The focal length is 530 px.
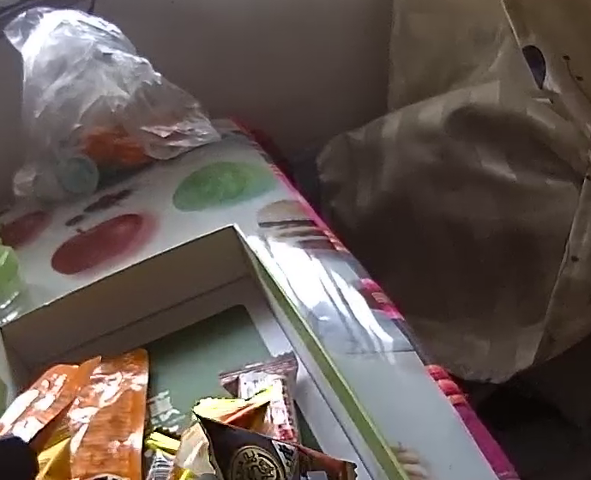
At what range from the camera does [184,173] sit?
48.0 cm

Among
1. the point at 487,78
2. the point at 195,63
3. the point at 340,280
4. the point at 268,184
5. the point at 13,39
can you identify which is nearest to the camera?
the point at 340,280

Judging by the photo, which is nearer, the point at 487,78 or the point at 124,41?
the point at 124,41

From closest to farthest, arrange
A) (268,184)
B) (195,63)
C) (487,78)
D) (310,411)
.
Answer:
(310,411) → (268,184) → (487,78) → (195,63)

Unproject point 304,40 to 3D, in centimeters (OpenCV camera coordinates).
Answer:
(1.4, -26.0, 65.2)

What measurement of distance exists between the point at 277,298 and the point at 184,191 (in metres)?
0.230

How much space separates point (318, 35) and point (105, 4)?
26.8 centimetres

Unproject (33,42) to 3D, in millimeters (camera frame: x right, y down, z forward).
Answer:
(-245, -205, 446)

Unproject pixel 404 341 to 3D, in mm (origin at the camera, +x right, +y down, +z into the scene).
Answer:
(51, 46, 239)

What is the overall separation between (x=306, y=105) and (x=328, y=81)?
44 mm

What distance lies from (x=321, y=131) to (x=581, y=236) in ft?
1.189

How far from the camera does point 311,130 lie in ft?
2.286

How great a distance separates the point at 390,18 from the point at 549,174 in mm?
308

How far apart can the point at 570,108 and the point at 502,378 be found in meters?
0.274

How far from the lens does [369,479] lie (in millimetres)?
175

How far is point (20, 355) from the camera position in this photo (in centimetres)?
26.7

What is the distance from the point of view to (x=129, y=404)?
0.221 meters

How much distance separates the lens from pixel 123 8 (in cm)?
57.9

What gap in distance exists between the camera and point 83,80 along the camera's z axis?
453 millimetres

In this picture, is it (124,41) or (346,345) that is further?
(124,41)

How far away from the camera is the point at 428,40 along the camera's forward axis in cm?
61.9

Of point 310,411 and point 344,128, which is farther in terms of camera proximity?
point 344,128

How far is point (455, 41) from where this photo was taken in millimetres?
609
